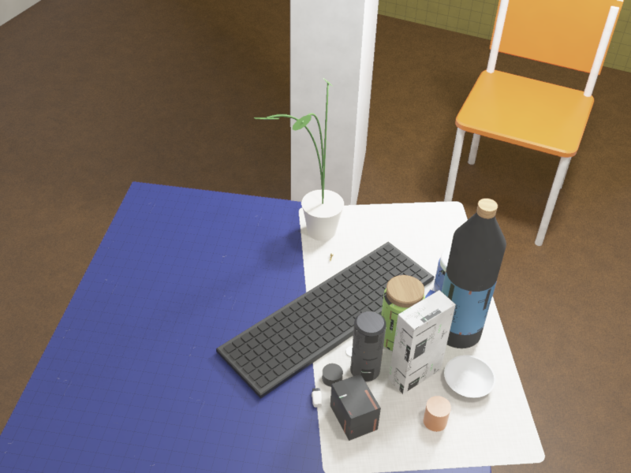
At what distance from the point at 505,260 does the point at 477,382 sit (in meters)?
1.631

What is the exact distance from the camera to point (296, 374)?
1.328 metres

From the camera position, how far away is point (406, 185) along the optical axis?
3.193 metres

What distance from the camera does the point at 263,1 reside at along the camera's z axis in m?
4.365

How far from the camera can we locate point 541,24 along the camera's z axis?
2791 mm

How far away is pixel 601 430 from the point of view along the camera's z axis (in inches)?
92.64

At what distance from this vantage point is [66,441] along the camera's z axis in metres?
1.227

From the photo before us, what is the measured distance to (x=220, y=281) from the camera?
1488mm

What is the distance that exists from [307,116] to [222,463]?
582 millimetres

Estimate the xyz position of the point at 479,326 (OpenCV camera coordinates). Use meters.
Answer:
(0.294, 0.161, 1.351)

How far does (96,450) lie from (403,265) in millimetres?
667

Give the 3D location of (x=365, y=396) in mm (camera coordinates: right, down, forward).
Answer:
(81, 259, 1225)

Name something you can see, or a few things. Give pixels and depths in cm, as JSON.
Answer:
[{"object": "box", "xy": [420, 341], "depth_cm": 122.4}, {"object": "plug", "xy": [316, 397], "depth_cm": 128.3}]

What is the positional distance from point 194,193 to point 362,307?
1.618ft

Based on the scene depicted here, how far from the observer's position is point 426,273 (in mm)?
1491

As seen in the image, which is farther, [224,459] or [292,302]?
[292,302]

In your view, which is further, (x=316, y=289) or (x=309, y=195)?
(x=309, y=195)
